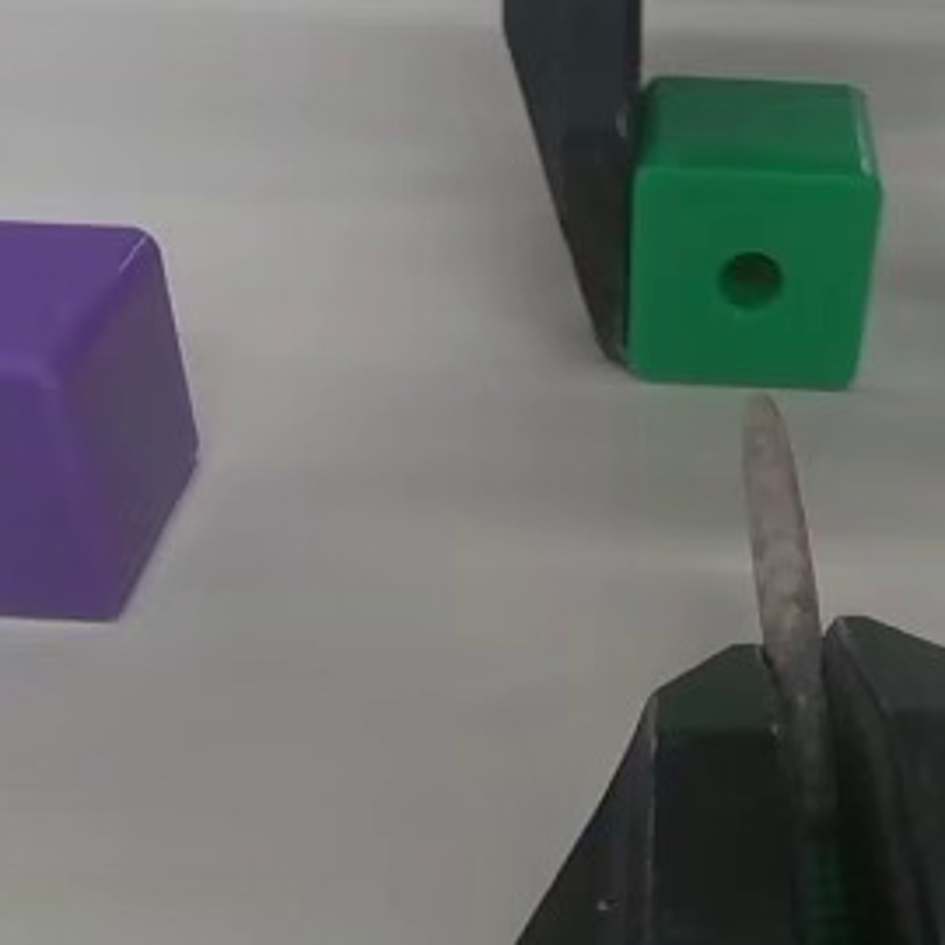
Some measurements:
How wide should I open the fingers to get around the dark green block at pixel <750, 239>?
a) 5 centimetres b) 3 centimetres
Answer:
b) 3 centimetres
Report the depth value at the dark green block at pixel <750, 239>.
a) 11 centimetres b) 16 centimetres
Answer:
b) 16 centimetres
